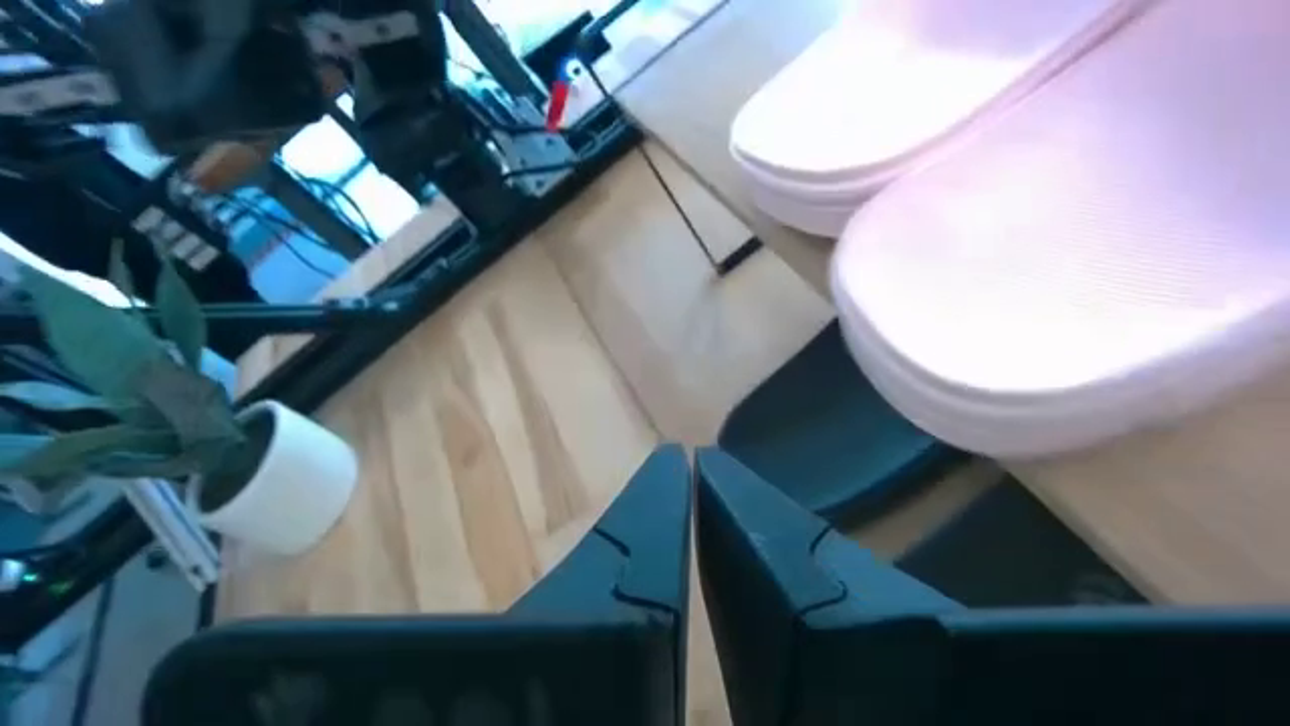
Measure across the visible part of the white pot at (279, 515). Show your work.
Actual size: about 9.3 cm
Opposite edges: (243, 541), (314, 424)
Apparent size = sqrt((314 - 243)^2 + (541 - 424)^2) = 137 px
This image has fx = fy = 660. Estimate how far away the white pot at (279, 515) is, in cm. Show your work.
Distance = focal length * actual size / apparent size = 660 * 9.3 / 137 = 44.8 cm
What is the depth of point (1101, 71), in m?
0.16
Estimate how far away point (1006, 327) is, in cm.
13.6
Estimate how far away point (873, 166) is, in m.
0.18
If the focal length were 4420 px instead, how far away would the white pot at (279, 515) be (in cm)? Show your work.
Distance = focal length * actual size / apparent size = 4420 * 9.3 / 137 = 300.0 cm
